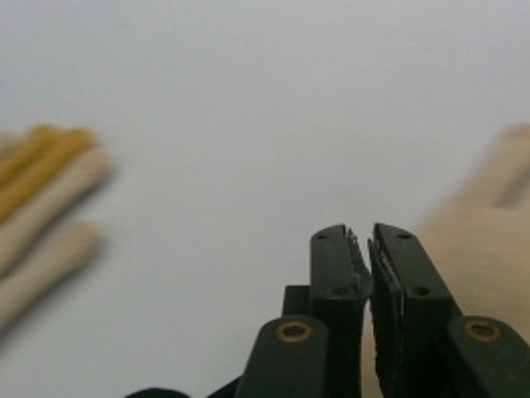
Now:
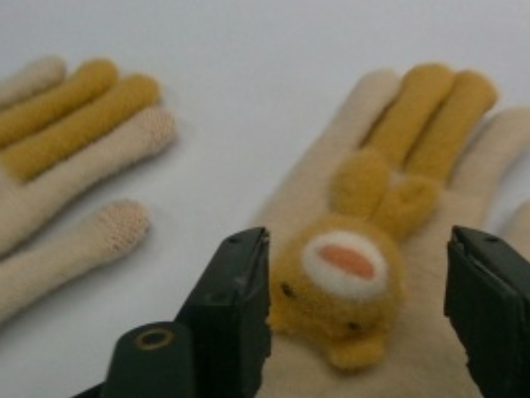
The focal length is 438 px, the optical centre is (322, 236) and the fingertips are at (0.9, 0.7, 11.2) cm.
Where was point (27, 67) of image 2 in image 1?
out of view
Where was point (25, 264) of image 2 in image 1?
[13, 283]
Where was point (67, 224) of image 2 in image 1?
[39, 250]
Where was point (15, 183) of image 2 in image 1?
out of view
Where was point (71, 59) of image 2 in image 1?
[17, 130]
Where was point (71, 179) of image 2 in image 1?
[34, 217]
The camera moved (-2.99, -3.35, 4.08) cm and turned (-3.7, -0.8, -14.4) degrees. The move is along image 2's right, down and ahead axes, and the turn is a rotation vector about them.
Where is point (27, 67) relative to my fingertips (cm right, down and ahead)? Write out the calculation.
Match in image 1: out of view, so can't triangulate
Depth ≈ 18.4 cm
Right of the camera ≈ -12.6 cm
Down from the camera ≈ -7.2 cm
From the fingertips = (right, down, depth) − fingertips = (-12.6, -7.2, 18.4) − (0.9, 0.7, 11.2) = (-13.5, -7.9, 7.2) cm
Between the fingers? no
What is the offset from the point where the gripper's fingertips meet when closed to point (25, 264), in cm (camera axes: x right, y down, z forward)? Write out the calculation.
Match in image 1: (13, 283)
Lens distortion: small
Without the rotation = (13, 283) rotated by (3.7, 0.8, 14.4) degrees = (23, 178)
Disparity in y = 178 − 264 = -86 px
Pixels from centre = 178 − 236 = -58 px
Depth = (focal length × move down − pixels from centre × move ahead) / disparity = (438 × (-3.35) − (-58) × 4.08) / (-86) = (-1467.3 − (-236.64)) / (-86) = -1230.66 / (-86) = 14.3 cm
Right of the camera = (x − centre x) × depth / focal length = (25 − 322) × 14.3 / 438 = -9.7 cm
Down from the camera = (y − centre y) × depth / focal length = (264 − 236) × 14.3 / 438 = 0.9 cm
From the fingertips = (right, down, depth) − fingertips = (-9.7, 0.9, 14.3) − (0.9, 0.7, 11.2) = (-10.6, 0.2, 3.1) cm
Between the fingers? no
